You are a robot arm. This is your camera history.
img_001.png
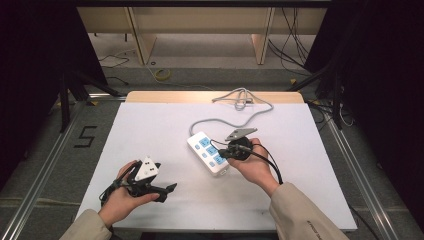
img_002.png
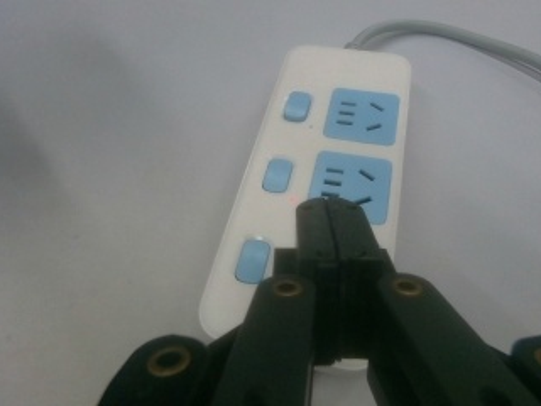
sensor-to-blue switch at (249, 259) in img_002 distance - 14.8 cm
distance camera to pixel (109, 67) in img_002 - 26.1 cm
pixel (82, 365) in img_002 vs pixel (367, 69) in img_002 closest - pixel (82, 365) in img_002
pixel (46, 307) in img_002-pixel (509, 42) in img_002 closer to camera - pixel (46, 307) in img_002
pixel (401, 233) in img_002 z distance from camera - 17.7 cm
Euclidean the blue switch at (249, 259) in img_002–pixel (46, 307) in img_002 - 10.5 cm
